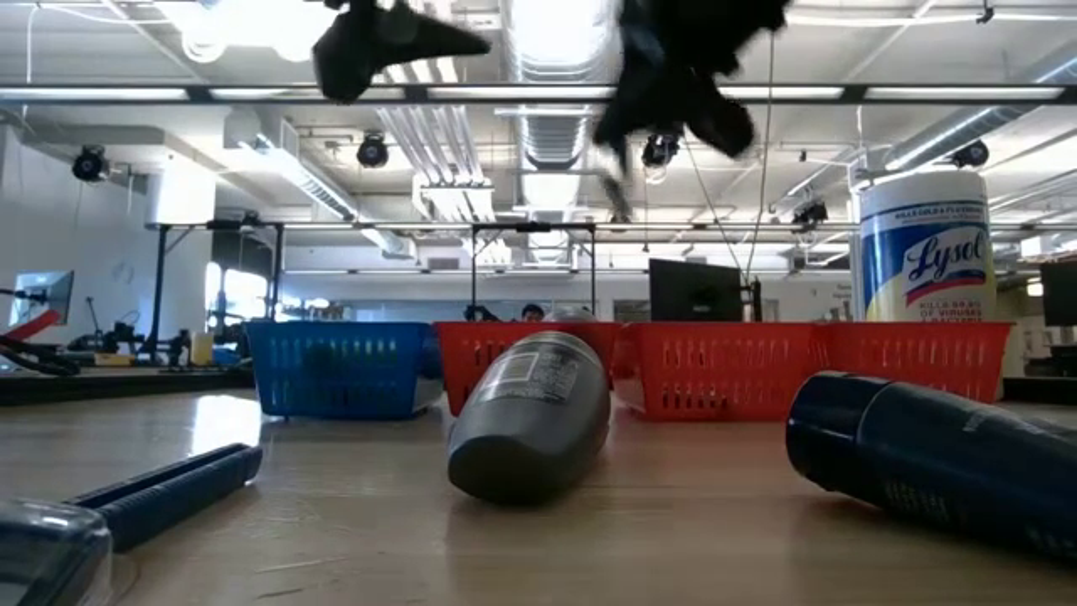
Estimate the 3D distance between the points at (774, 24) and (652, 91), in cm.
9.5
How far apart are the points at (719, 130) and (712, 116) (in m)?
0.015
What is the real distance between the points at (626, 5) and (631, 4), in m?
0.005
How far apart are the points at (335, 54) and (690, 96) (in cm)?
24.0
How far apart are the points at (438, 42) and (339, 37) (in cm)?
7.0
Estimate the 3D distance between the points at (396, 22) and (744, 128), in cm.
25.9
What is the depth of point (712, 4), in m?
0.355
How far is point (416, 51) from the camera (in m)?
0.370
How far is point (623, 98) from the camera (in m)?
0.375
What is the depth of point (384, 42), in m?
0.357
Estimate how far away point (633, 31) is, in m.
0.364
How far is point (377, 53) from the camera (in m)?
0.362
